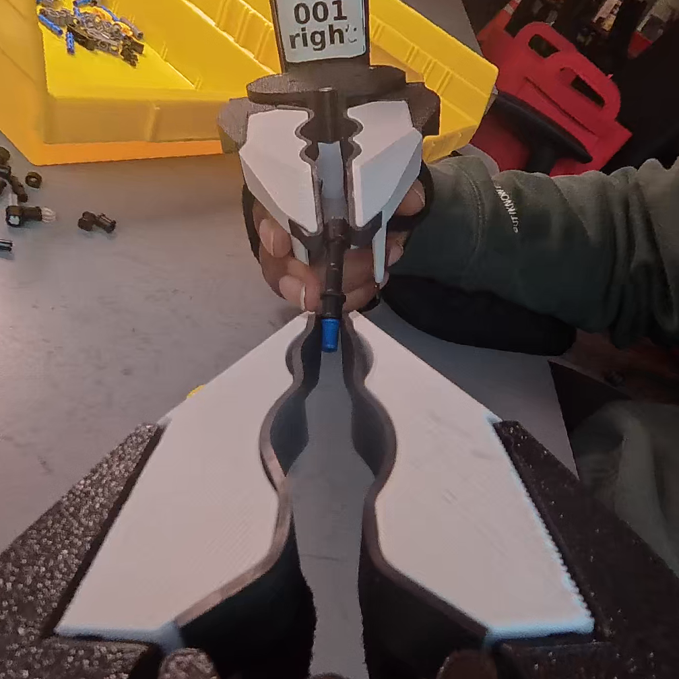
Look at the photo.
For this image, determine the depth of the surface at (594, 157).
1: 1118.3 centimeters
2: 515.5 centimeters
3: 109.6 centimeters
4: 237.7 centimeters
3
Estimate the distance between the camera and the surface at (102, 405).
1: 22.0 centimeters
2: 10.7 centimeters
3: 45.2 centimeters
1
Distance from the surface at (666, 225) to the surface at (36, 147)?
1: 39.0 centimeters
2: 68.3 centimeters
1
How far is the surface at (232, 330) from me, looking through this camera?
1: 28.5 centimeters
2: 13.7 centimeters
3: 9.4 centimeters
4: 19.7 centimeters
1
